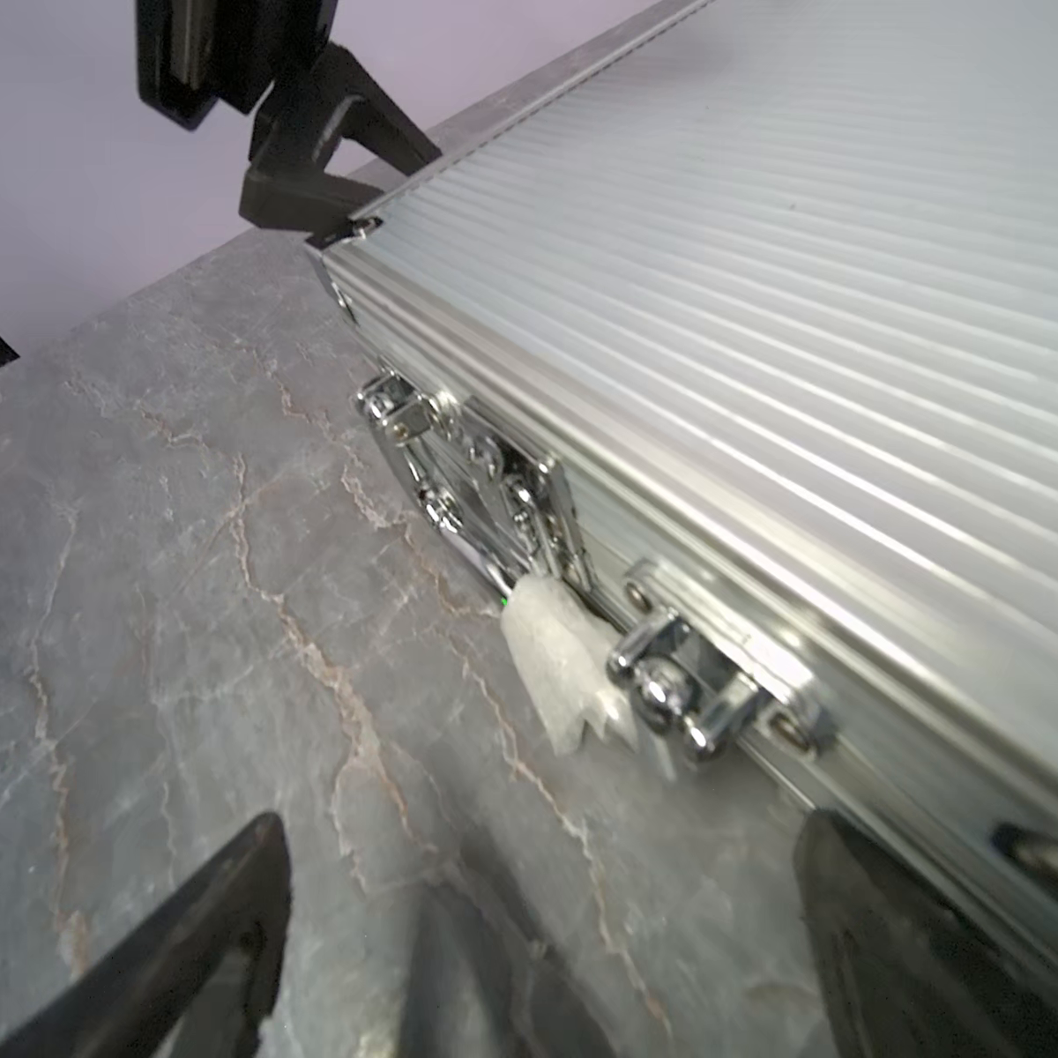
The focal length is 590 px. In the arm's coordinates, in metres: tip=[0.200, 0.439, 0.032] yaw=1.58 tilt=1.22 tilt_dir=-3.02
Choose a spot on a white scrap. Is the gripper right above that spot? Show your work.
White scrap: at (560, 668)
Spot straight below the gripper: (571, 884)
Gap right in the image ≈ 0.005 m
Gap up in the image ≈ 0.028 m
Image right, in the arm's axes = (cos(yaw), sin(yaw)) = (cos(1.58), sin(1.58)) = (-0.009, 1.000)
Image up, in the arm's axes = (-sin(yaw), cos(yaw)) = (-1.000, -0.009)
Move = gap right * image right + gap up * image up = 0.005 * (-0.009, 1.000) + 0.028 * (-1.000, -0.009) = (-0.028, 0.005) m
New position = tip + move = (0.200, 0.439) + (-0.028, 0.005) = (0.172, 0.444) m
Distance to move = sqrt((-0.028)^2 + 0.005^2) = 0.028 m
Lined up (within 0.02 m)? 0.028 >= 0.02, so no
